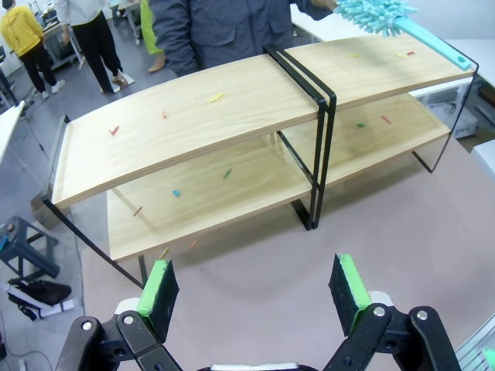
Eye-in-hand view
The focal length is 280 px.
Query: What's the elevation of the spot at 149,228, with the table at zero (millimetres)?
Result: About 156 millimeters
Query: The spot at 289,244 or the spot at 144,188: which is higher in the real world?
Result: The spot at 144,188
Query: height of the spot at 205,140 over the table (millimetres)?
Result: About 335 millimeters
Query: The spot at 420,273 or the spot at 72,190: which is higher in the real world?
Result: The spot at 72,190
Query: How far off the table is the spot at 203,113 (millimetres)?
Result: About 335 millimeters
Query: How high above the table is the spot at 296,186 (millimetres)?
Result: About 157 millimeters
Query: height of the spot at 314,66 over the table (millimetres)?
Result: About 338 millimeters
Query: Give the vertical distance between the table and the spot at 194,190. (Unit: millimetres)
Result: About 155 millimeters
